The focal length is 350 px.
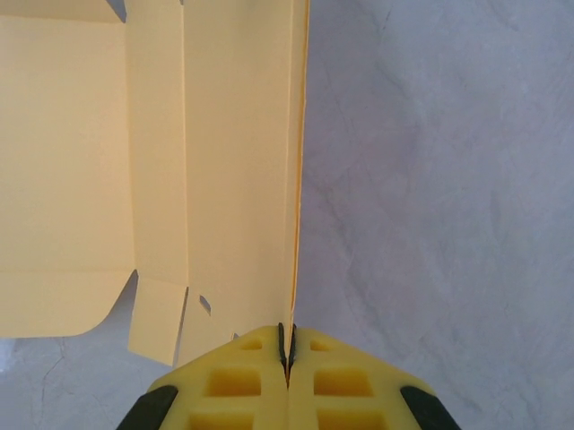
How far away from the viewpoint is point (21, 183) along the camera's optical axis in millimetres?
197

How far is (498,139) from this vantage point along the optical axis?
31.9 centimetres

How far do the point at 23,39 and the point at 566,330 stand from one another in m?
0.490

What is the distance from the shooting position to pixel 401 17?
0.291 metres

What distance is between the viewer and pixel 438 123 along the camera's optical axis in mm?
300

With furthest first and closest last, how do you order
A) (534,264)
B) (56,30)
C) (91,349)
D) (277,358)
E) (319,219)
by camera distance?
(534,264)
(319,219)
(91,349)
(56,30)
(277,358)

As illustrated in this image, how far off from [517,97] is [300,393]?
0.369m

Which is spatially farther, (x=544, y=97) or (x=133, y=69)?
(x=544, y=97)

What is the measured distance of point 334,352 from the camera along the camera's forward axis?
7.5 centimetres

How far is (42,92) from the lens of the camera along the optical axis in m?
0.193

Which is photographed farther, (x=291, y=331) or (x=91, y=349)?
(x=91, y=349)

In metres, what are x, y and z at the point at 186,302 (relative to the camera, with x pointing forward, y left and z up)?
(0.201, 0.055, -0.049)

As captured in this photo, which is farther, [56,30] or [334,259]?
[334,259]

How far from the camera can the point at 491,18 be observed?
0.317 m

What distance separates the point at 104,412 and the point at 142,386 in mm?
27

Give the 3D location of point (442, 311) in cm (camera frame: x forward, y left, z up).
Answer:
(30.0, -13.7, -8.1)

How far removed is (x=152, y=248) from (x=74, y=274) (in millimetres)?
50

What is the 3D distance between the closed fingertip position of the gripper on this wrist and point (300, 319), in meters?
0.177

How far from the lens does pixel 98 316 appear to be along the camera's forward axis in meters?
0.208

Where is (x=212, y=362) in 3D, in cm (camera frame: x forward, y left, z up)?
(7.1, 1.4, -3.0)

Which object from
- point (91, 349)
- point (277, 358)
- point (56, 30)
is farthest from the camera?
point (91, 349)

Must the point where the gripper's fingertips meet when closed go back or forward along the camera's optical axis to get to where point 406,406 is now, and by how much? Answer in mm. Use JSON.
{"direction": "back", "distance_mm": 37}

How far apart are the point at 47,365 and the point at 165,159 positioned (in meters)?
0.150

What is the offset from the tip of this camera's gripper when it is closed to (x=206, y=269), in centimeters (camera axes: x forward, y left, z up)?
(9.0, 4.1, 0.8)

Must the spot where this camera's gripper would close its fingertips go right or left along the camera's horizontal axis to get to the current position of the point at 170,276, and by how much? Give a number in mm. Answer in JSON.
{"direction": "left", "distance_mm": 66}

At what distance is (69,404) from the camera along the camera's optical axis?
21.9 centimetres

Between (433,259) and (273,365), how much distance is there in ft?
0.860
